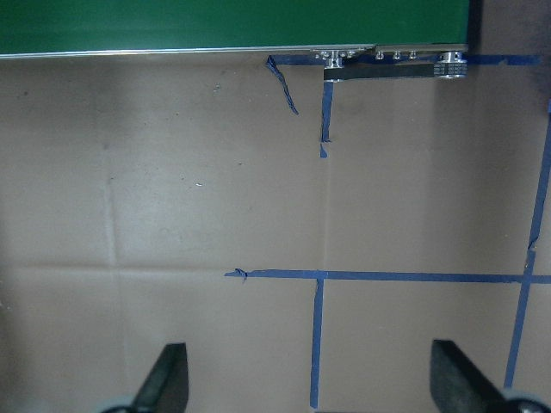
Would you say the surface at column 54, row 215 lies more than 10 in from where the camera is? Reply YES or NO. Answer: YES.
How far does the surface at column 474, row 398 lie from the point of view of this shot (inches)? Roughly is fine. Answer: About 4 in from the camera.
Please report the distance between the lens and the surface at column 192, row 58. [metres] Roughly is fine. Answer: Roughly 0.42 m.
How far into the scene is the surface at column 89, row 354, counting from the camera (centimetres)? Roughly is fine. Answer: It's roughly 51 cm from the lens.
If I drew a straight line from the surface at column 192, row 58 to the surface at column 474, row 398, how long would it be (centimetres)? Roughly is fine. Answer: Approximately 40 cm.
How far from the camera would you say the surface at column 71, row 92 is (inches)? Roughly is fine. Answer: Its depth is about 17 in.
